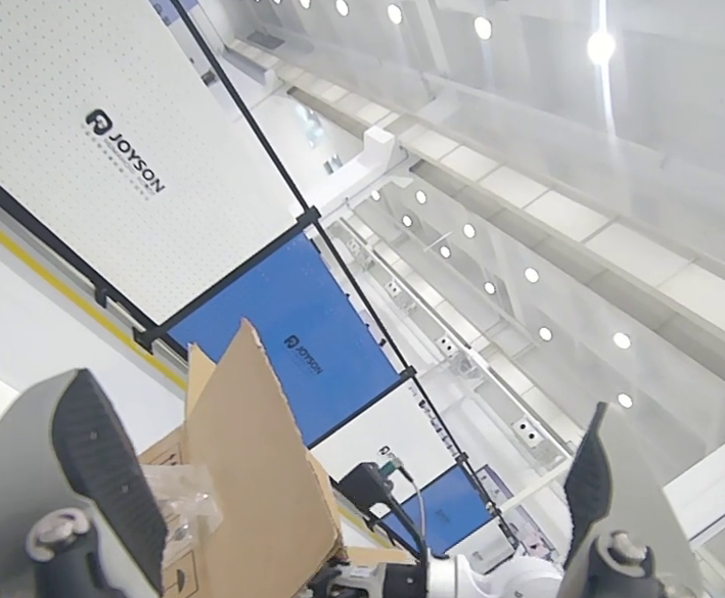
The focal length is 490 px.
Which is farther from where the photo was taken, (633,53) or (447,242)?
(447,242)

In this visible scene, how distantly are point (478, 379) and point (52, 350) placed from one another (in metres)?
7.03

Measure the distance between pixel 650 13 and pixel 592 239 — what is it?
2.60 meters

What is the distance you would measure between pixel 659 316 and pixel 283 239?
230.86 inches

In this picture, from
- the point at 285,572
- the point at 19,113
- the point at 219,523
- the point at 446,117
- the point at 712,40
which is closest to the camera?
the point at 285,572

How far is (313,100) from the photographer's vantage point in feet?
31.68

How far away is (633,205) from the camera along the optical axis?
671.3 cm

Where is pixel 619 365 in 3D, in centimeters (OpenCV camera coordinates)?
(389.8, 100.9, 741.3)

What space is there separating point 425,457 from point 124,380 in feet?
9.34

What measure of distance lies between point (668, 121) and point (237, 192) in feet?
17.83

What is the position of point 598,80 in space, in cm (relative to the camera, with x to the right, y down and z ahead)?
(277.8, -256.2, 621.0)

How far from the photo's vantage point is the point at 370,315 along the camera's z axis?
10.633 ft

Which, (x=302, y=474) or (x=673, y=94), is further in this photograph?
(x=673, y=94)

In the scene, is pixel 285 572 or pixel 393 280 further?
pixel 393 280

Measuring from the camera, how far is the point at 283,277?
2.81 metres

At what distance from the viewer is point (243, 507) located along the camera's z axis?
0.30 m

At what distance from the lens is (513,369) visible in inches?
324.09

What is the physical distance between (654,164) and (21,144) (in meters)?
6.48

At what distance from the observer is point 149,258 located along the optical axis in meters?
2.43

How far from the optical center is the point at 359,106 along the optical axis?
31.253ft

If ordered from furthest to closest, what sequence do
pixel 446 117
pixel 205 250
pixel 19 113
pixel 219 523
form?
pixel 446 117 → pixel 205 250 → pixel 19 113 → pixel 219 523

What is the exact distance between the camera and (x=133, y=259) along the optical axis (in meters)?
2.39

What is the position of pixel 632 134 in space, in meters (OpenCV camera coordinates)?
(3.244, -1.966, 6.259)
